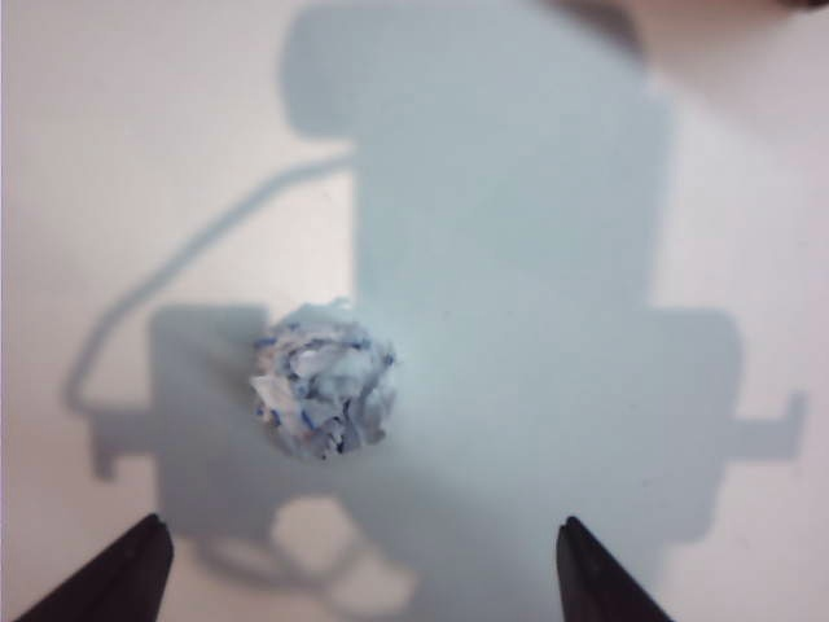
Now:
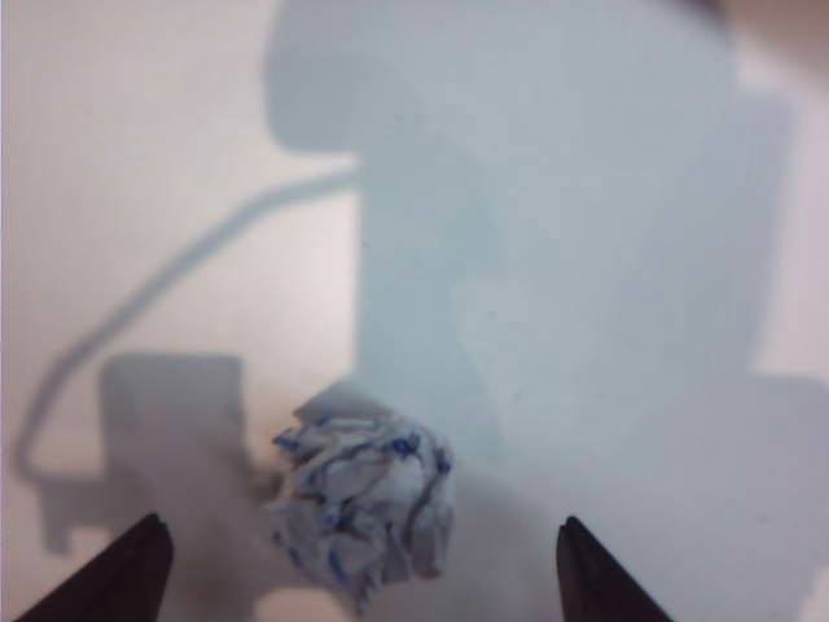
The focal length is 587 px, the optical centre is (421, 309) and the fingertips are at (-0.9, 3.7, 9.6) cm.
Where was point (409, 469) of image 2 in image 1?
[361, 357]
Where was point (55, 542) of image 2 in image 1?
[101, 469]
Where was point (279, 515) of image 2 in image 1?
[263, 384]
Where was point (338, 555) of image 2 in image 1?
[308, 412]
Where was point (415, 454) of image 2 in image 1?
[366, 350]
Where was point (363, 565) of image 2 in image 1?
[327, 419]
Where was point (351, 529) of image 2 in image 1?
[317, 396]
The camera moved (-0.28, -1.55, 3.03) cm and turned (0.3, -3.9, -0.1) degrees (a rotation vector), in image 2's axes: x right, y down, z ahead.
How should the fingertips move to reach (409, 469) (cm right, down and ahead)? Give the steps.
Match in image 1: (361, 357)
Lens distortion: small
Corrected for the turn = (361, 357) rotated by (-0.3, 3.9, 0.1) degrees = (401, 360)
Disparity in y = 360 - 469 = -109 px
Pixels from centre = 360 - 309 = 51 px
Depth = (focal length * move down - pixels from centre * move ahead) / disparity = (587 * (-1.55) - 51 * 3.03) / (-109) = (-909.85 - 154.53) / (-109) = -1064.38 / (-109) = 9.8 cm
Right of the camera = (x - centre x) * depth / focal length = (409 - 421) * 9.8 / 587 = -0.2 cm
Down from the camera = (y - centre y) * depth / focal length = (469 - 309) * 9.8 / 587 = 2.7 cm
Offset = (right, down, depth) - fingertips = (-0.2, 2.7, 9.8) - (-0.9, 3.7, 9.6) = (0.7, -1.0, 0.2) cm
Between the fingers? maybe
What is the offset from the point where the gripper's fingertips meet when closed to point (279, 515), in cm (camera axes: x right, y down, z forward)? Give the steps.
Match in image 1: (263, 384)
Lens distortion: small
Corrected for the turn = (263, 384) rotated by (-0.3, 3.9, 0.1) degrees = (305, 386)
Disparity in y = 386 - 515 = -129 px
Pixels from centre = 386 - 309 = 77 px
Depth = (focal length * move down - pixels from centre * move ahead) / disparity = (587 * (-1.55) - 77 * 3.03) / (-129) = (-909.85 - 233.31) / (-129) = -1143.16 / (-129) = 8.9 cm
Right of the camera = (x - centre x) * depth / focal length = (279 - 421) * 8.9 / 587 = -2.2 cm
Down from the camera = (y - centre y) * depth / focal length = (515 - 309) * 8.9 / 587 = 3.1 cm
Offset = (right, down, depth) - fingertips = (-2.2, 3.1, 8.9) - (-0.9, 3.7, 9.6) = (-1.3, -0.6, -0.7) cm
Between the fingers? yes
